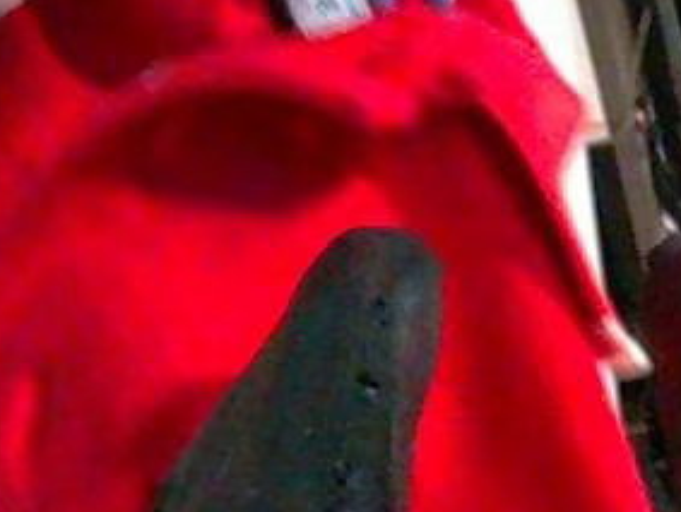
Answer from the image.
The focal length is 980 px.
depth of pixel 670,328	3.1 inches
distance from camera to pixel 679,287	3.2 inches
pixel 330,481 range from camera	2.5 inches
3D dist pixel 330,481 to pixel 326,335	0.6 inches
